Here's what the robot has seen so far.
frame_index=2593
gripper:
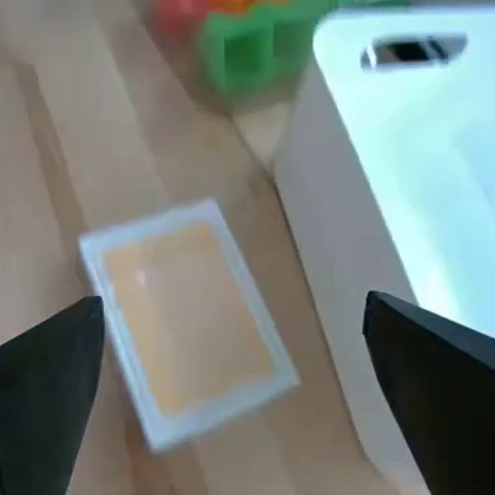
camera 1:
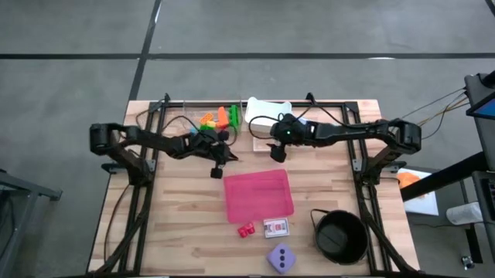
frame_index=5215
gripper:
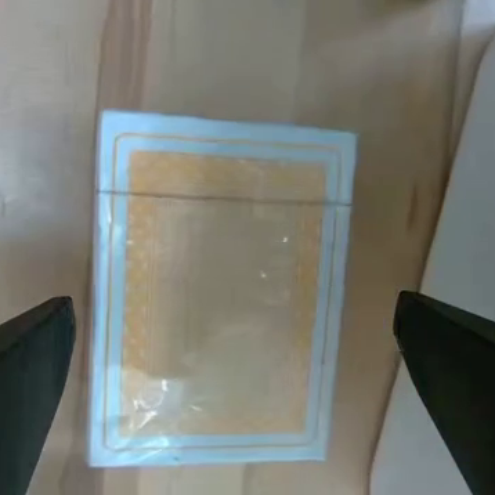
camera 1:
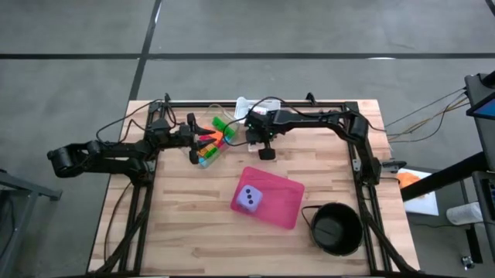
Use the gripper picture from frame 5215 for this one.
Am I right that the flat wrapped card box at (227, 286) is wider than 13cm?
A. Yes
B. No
B.

